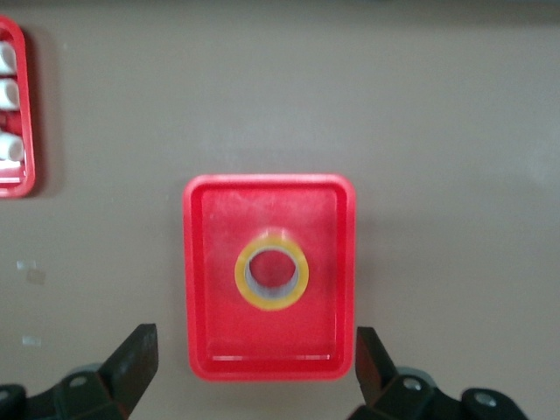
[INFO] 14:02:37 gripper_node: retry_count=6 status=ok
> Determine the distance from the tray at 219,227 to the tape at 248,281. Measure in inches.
3.9 in
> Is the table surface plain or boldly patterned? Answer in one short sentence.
The table surface is plain, with no bold pattern.
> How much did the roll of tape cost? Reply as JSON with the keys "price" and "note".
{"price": null, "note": "The price can't be told from the photo."}
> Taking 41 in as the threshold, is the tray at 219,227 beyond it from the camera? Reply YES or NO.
NO
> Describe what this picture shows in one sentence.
A robot's black gripper fingers are at the bottom edge of a view of a grey surface, where a red tray holds a yellow roll of tape and part of another red tray with white objects shows at the left.
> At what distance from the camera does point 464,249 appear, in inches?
21.7 in
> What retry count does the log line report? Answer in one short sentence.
The log line reports a retry count of 6.
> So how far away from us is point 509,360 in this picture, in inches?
22.5 in
